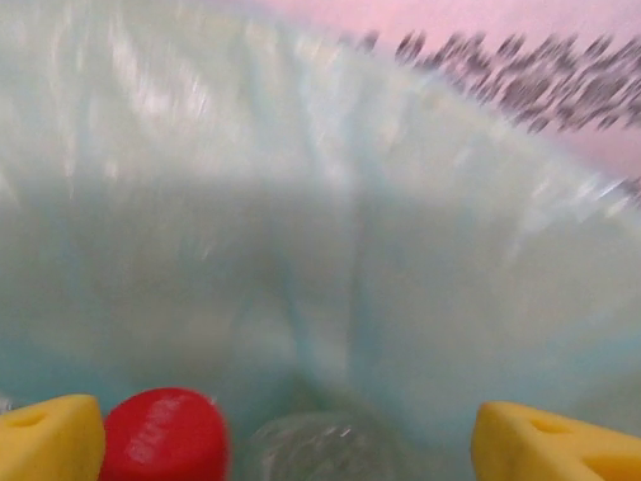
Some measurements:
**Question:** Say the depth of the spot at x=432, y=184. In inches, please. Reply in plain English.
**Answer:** I'd estimate 4.8 inches.

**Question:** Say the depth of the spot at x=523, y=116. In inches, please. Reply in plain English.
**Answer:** I'd estimate 12.8 inches.

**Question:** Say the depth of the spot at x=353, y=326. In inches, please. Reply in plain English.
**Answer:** I'd estimate 6.1 inches.

